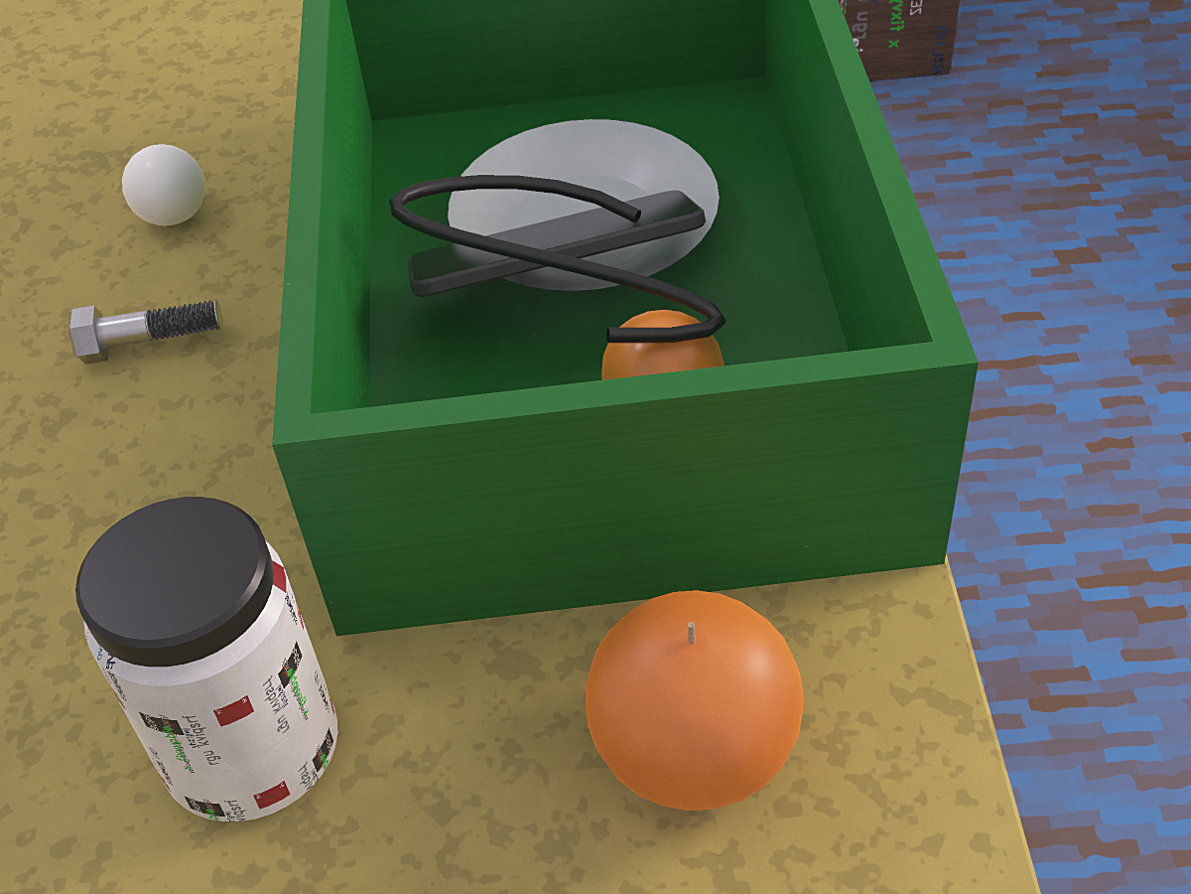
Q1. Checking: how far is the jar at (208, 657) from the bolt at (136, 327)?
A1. around 29.5cm

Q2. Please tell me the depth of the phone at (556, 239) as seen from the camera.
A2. around 71.5cm

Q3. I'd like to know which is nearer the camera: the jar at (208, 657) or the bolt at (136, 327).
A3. the jar

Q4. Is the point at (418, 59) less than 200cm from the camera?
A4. yep

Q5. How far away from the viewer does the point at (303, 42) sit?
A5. around 72.5cm

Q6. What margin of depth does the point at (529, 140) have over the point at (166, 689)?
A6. around 32.4cm

